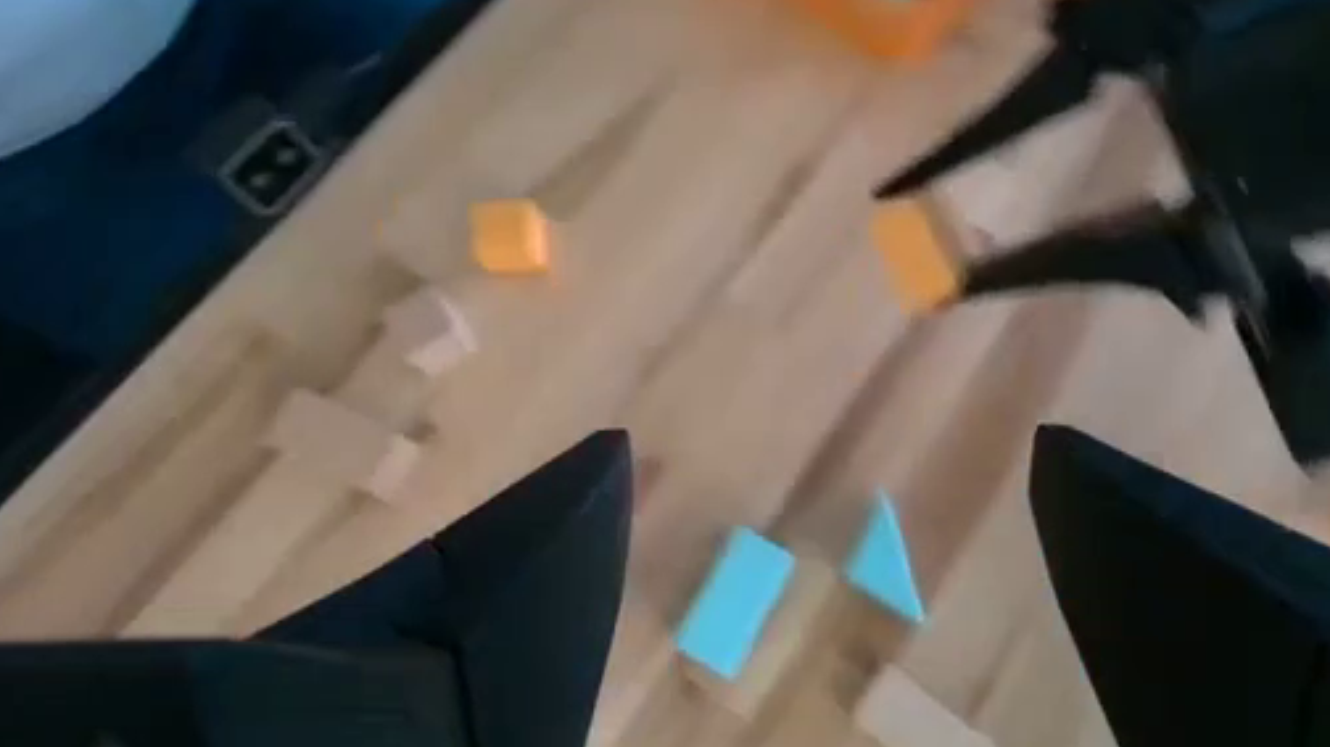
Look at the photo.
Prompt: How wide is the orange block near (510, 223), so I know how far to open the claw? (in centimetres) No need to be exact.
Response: 4 centimetres

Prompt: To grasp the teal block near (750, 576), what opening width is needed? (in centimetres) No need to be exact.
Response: 3 centimetres

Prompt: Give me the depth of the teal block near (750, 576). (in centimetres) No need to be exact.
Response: 39 centimetres

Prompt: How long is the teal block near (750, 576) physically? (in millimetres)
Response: 59 millimetres

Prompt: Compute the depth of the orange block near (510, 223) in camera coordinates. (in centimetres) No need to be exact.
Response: 44 centimetres

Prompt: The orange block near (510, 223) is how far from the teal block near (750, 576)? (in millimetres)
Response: 216 millimetres

